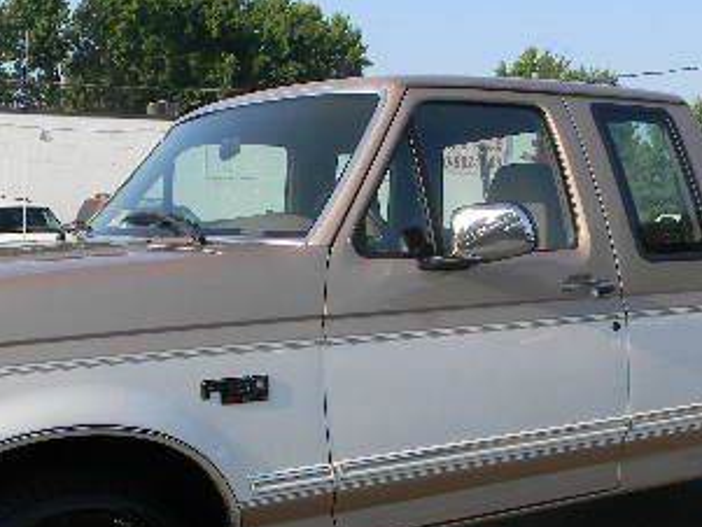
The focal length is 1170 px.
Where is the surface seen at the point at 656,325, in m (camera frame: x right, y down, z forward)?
(1.16, 0.23, 4.40)

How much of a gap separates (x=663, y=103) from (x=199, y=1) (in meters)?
69.8

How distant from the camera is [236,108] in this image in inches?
183

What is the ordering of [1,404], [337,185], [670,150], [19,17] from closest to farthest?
[1,404] < [337,185] < [670,150] < [19,17]

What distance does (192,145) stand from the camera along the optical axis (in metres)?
4.63

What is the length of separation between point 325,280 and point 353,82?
93 centimetres

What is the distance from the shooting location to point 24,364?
3148 millimetres

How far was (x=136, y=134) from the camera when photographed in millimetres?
33214

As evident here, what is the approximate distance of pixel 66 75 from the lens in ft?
259

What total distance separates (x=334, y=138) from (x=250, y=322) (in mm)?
870

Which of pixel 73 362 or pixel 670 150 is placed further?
pixel 670 150

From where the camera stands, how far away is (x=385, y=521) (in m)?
3.78

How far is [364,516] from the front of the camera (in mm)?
3740

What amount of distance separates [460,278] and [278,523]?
1.00 m

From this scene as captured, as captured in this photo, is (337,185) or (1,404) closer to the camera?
(1,404)

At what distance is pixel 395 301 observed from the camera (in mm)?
3744

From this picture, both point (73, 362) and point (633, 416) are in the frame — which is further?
point (633, 416)

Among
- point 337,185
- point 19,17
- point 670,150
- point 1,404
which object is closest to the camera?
point 1,404

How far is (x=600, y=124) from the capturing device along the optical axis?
4558 mm

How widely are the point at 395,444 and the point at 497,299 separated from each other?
622 mm

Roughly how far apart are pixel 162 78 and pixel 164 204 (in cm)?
6996

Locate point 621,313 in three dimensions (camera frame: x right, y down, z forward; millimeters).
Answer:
(999, 185, 4293)

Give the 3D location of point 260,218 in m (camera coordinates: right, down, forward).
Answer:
(-0.31, -0.16, 4.02)
